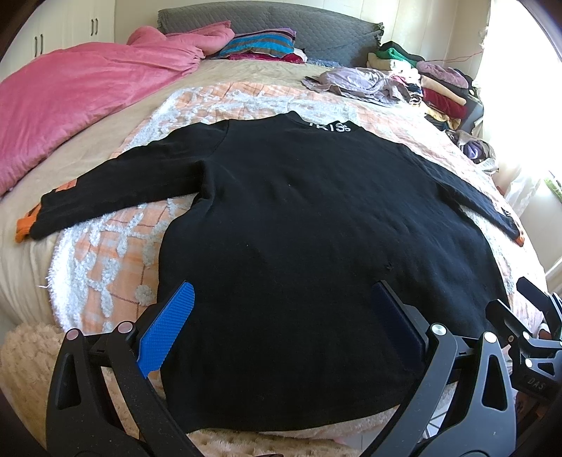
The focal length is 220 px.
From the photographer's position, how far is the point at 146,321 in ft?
0.228

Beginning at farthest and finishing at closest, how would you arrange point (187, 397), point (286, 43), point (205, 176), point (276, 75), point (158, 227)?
point (286, 43), point (276, 75), point (205, 176), point (158, 227), point (187, 397)

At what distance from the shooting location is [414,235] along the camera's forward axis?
0.206m

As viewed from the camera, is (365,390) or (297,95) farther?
(297,95)

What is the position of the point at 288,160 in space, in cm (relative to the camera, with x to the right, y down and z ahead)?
(1.0, -8.3, 27.5)

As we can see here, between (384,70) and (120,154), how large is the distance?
1926mm

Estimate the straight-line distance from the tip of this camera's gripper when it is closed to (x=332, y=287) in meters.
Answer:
0.055

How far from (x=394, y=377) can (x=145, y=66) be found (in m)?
0.973

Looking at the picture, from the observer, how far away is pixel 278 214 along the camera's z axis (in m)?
0.208

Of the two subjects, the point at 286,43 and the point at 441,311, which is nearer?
the point at 441,311

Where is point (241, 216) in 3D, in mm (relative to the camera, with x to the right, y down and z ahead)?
(-36, -7, 196)

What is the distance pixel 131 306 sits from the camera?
0.144 meters

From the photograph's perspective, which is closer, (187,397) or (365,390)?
(187,397)

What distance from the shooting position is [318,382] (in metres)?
0.129

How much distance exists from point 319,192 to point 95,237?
0.258m

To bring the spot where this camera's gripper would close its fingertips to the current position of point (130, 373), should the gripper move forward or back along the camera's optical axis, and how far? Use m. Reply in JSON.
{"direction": "back", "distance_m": 0.089}

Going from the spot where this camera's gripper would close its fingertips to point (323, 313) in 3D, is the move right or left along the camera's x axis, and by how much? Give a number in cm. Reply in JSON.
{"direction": "right", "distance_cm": 3.3}

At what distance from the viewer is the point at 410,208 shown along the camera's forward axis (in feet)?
0.825

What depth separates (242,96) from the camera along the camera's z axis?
50.5cm

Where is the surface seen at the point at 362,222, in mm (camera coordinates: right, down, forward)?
(85, -2, 213)

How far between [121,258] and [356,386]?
0.235m

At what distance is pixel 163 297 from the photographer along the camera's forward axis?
0.450 ft

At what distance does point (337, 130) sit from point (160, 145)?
1.028 ft

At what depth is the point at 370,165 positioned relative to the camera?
0.309 meters

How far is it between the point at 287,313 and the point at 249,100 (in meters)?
0.517

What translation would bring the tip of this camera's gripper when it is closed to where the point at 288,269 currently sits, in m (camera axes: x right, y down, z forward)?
(0.006, 0.000, 0.036)

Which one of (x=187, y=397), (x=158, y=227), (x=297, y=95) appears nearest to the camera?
(x=187, y=397)
